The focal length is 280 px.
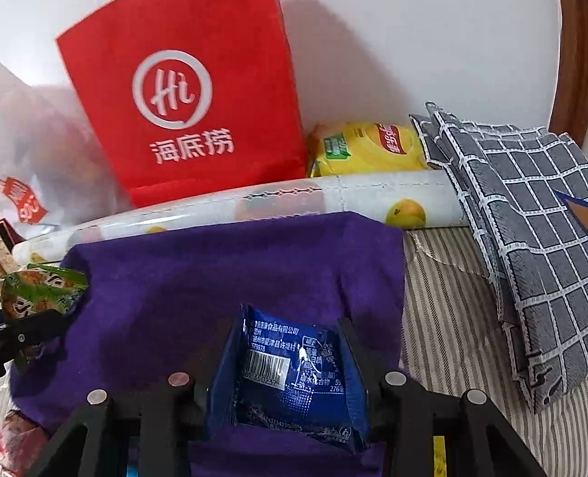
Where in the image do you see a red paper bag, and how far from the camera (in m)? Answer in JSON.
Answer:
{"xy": [190, 84], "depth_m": 0.215}

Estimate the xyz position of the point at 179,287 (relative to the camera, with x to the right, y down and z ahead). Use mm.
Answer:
(-106, 45, 245)

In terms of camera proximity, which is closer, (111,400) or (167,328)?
(111,400)

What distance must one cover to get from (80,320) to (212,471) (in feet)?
0.719

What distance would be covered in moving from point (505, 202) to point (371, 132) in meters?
0.186

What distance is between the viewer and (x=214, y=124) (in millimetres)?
246

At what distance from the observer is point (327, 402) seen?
8.4 cm

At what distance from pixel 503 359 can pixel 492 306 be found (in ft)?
0.165

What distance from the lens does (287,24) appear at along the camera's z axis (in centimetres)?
27.4

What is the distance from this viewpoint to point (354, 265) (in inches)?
8.44

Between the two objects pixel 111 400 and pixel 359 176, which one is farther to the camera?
pixel 359 176

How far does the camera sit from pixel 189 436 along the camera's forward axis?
0.057m

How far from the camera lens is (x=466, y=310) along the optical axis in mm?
199

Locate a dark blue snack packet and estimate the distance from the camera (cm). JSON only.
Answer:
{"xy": [290, 380], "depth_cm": 8.9}

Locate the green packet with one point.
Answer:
(39, 291)

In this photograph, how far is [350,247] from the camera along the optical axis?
0.741 ft

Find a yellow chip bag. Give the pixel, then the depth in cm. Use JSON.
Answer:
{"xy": [363, 148], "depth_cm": 29.9}

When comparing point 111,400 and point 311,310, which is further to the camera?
point 311,310

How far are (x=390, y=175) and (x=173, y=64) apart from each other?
22.8 cm

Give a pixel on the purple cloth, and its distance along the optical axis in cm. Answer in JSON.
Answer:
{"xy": [222, 284], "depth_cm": 24.1}

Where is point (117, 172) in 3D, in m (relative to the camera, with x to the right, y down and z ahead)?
(-0.213, -0.084, 0.287)

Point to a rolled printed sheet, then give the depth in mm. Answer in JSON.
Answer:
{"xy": [290, 202], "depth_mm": 250}

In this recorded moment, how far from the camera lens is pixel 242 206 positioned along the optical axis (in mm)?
253
